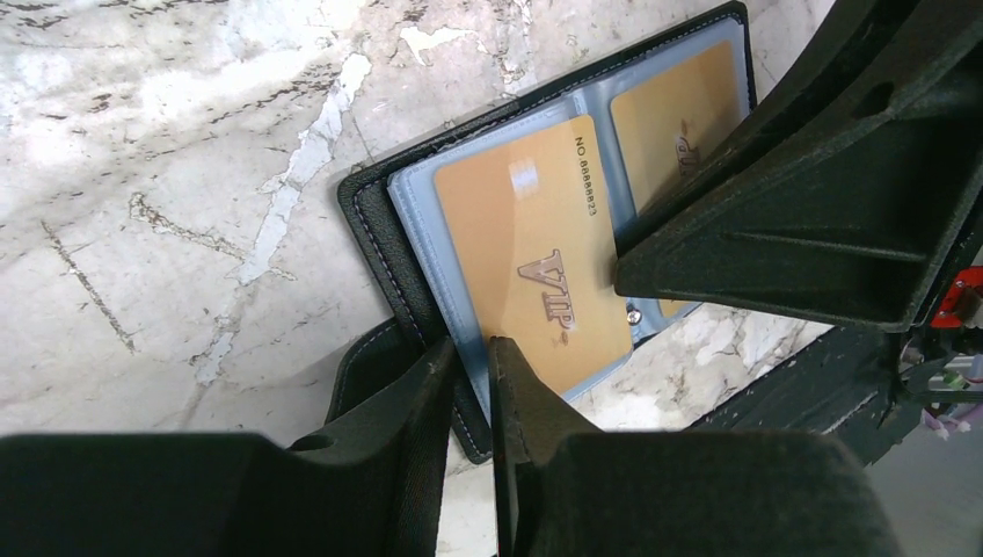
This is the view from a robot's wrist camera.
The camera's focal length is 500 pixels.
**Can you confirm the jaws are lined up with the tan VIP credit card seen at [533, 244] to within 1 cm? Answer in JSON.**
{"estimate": false}

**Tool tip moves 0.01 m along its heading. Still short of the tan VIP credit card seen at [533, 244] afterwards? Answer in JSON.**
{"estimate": true}

